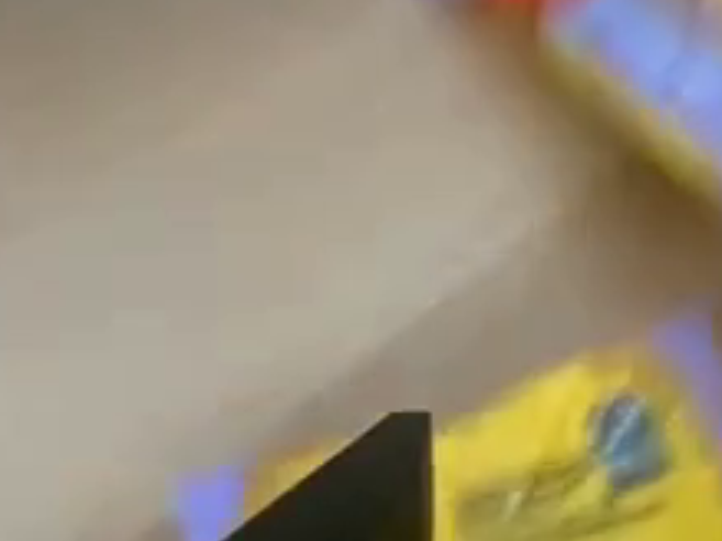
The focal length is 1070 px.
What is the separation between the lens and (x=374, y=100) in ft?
0.55

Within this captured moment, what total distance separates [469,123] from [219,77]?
1.54 inches

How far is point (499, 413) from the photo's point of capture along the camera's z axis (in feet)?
0.45

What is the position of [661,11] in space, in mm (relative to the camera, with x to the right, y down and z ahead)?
(43, -37, 149)

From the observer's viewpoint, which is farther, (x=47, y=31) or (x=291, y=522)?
(x=47, y=31)

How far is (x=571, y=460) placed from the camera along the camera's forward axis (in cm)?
13.4

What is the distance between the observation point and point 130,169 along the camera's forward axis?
0.16 metres

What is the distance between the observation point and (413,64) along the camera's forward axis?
0.17m

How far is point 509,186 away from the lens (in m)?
0.17

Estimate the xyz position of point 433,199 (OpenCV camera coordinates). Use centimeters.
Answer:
(1.2, -1.1, 16.6)

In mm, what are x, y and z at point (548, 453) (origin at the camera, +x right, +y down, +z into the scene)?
(24, 23, 134)

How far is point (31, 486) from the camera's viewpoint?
0.15 meters

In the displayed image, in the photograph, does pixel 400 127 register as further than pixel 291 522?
Yes

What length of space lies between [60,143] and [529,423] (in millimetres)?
80

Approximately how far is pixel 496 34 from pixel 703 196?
0.04 meters

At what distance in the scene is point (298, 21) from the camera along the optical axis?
0.17 m

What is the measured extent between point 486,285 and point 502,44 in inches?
1.58

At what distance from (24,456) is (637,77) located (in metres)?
0.10

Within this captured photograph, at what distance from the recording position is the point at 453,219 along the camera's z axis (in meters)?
0.17

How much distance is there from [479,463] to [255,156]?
0.06 metres

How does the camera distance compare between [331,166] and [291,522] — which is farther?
[331,166]
